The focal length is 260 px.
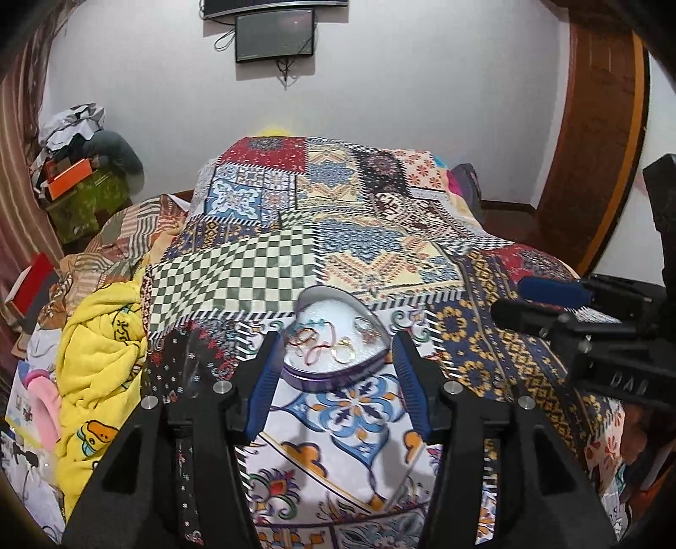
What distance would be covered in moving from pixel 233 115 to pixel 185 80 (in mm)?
378

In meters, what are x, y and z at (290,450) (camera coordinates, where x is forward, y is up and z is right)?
(0.160, -0.135, -0.037)

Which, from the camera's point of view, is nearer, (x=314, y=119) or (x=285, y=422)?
(x=285, y=422)

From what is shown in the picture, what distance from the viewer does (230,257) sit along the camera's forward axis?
309 mm

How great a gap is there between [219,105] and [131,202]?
89.7cm

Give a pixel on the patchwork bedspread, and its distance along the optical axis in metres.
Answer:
(262,270), 0.295 metres

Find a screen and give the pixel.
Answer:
(275, 36)

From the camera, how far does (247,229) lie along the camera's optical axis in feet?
1.623

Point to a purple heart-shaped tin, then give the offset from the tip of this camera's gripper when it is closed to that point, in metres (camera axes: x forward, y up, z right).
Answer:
[333,376], offset (0.067, -0.049, -0.004)

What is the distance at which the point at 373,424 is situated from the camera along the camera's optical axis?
0.184 metres

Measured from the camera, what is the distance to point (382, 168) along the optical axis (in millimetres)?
693

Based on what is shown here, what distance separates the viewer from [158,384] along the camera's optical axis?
0.230 meters

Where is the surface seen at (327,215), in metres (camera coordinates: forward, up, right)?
(0.431, 0.096, -0.019)

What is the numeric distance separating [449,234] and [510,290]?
0.265 metres

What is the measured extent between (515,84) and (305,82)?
4.625ft

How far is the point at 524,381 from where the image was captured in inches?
8.35

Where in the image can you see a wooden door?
(592, 148)

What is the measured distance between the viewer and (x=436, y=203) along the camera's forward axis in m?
0.674

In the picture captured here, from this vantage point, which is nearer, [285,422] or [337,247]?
[285,422]

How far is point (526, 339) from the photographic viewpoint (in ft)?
0.805

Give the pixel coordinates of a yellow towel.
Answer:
(101, 338)

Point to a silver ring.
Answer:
(366, 327)

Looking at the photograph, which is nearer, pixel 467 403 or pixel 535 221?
pixel 467 403
